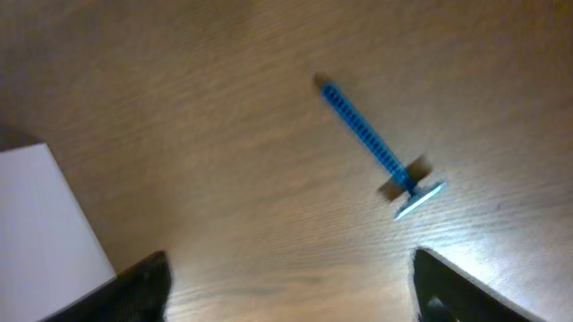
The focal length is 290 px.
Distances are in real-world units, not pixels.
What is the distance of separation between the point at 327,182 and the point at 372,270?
90mm

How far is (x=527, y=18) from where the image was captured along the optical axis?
19.0 centimetres

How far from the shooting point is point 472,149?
0.215m

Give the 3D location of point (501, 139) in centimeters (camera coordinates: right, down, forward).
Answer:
(16.0, -1.5, 21.1)

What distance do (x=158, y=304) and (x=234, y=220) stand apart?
0.163 m

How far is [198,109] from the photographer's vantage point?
228mm

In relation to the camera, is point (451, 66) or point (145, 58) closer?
point (451, 66)

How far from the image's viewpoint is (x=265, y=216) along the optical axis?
247 mm

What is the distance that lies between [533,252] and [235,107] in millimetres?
265

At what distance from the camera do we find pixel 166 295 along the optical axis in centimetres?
9.5

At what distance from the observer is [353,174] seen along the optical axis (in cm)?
23.0

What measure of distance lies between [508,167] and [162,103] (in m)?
0.271

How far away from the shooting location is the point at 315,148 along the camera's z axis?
0.227 metres

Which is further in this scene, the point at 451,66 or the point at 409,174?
the point at 409,174

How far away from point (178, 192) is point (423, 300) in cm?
21.0

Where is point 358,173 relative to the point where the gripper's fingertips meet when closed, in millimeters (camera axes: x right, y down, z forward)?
(59, -24, 134)

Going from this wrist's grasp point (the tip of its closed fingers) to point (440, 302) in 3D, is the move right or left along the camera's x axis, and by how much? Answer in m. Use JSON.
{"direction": "right", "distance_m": 0.043}

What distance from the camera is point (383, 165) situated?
22.2cm

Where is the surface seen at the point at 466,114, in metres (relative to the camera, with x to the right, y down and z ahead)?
(0.133, -0.033, 0.209)

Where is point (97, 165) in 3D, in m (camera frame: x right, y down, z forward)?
(-0.162, 0.004, 0.251)

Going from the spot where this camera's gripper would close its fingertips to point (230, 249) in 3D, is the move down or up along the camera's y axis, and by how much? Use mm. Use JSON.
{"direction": "down", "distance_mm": 45}

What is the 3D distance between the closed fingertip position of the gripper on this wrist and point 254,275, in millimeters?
186

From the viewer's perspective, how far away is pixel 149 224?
0.261 metres

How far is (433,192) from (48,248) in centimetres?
30.5
